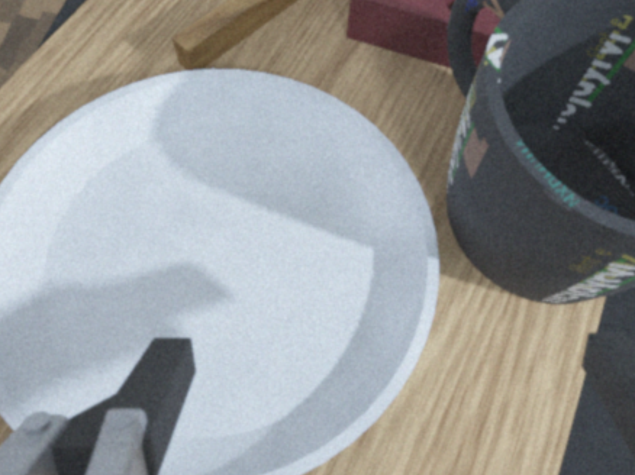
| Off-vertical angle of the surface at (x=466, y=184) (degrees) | 5° |
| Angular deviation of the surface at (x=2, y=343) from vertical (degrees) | 45° |
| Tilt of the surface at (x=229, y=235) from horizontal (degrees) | 0° |
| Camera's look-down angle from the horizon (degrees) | 66° |
